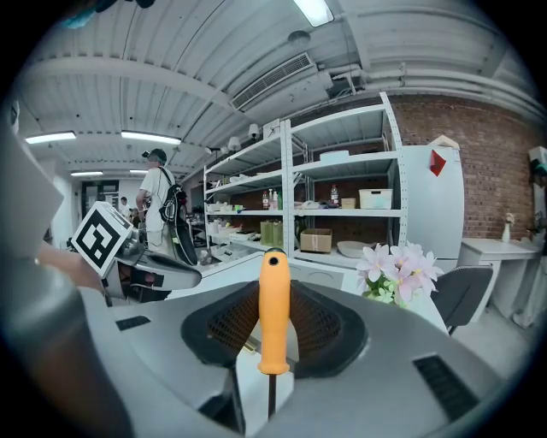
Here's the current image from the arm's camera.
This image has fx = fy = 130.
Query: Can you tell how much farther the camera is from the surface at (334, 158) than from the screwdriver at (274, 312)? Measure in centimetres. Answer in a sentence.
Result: Taking the screwdriver at (274, 312) as the reference, the surface at (334, 158) is farther away by 86.0 centimetres.
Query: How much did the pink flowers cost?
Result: The photo doesn't show what the flowers cost, so I can't tell.
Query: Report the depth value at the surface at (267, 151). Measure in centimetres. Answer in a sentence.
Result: The estimated depth of the surface at (267, 151) from the camera is 170.4 centimetres.
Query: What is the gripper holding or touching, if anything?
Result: A screwdriver with an orange handle
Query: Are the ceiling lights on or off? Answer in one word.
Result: On
